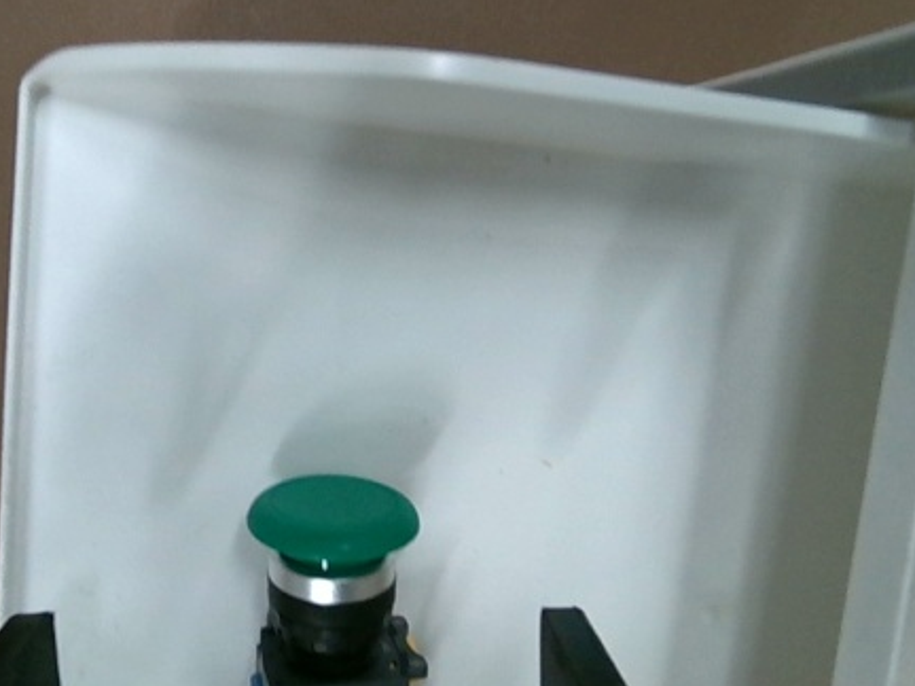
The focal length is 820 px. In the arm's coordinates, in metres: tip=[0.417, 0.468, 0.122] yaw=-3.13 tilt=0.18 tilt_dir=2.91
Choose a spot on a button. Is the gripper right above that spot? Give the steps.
Button: pixel (333, 629)
Where the gripper would land: (293, 601)
Gap right in the picture ≈ 0.008 m
Gap up in the picture ≈ -0.007 m
Picture right, in the arm's axes = (cos(yaw), sin(yaw)) = (cos(-3.13), sin(-3.13)) = (-1.000, -0.012)
Picture up, in the arm's axes = (-sin(yaw), cos(yaw)) = (0.012, -1.000)
Move = gap right * picture right + gap up * picture up = 0.008 * (-1.000, -0.012) + (-0.007) * (0.012, -1.000) = (-0.008, 0.007) m
New position = tip + move = (0.417, 0.468) + (-0.008, 0.007) = (0.409, 0.475) m
Length of the move = sqrt((-0.008)^2 + 0.007^2) = 0.011 m
Lined up (within 0.02 m)? 0.011 < 0.02, so yes
